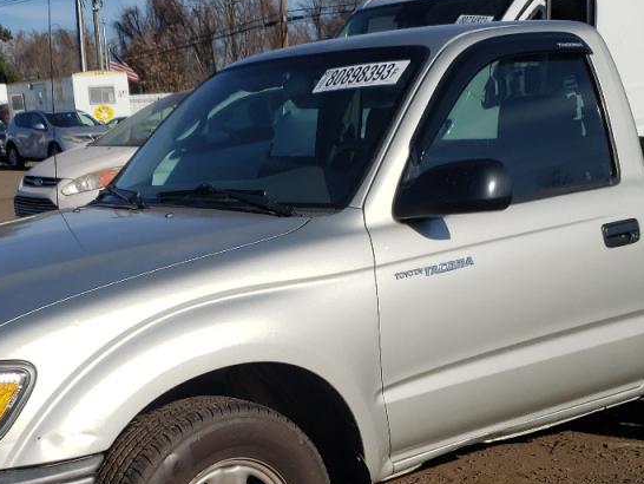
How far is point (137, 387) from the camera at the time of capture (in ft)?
10.0

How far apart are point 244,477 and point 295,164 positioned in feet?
4.10

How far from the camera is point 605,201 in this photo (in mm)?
4296

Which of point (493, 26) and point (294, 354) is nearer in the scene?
point (294, 354)

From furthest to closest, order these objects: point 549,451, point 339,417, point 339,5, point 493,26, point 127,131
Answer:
point 339,5 > point 127,131 > point 549,451 > point 493,26 > point 339,417

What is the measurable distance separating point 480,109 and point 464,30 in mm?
329

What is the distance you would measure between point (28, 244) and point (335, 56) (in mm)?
1373

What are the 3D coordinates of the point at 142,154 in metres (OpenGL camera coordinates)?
(-0.75, 0.36, -4.87)

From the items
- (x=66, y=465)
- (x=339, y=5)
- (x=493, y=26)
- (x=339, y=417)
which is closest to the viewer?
(x=66, y=465)

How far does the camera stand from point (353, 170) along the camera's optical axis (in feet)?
12.7

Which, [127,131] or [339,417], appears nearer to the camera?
[339,417]

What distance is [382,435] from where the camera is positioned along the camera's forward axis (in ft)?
11.9

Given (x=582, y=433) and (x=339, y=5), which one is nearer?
(x=582, y=433)

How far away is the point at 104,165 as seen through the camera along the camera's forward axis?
1144 cm

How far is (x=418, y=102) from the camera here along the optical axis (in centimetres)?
396

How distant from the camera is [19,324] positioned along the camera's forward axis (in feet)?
9.88

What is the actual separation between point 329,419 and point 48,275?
98 centimetres

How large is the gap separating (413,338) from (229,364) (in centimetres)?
71

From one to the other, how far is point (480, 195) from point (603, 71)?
4.07ft

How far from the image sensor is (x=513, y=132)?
4267 mm

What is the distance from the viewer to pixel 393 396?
11.9 feet

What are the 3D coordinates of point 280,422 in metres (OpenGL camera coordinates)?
(-0.12, -0.52, -3.32)

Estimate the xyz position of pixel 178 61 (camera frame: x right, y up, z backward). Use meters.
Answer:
(-7.82, 9.71, -64.11)
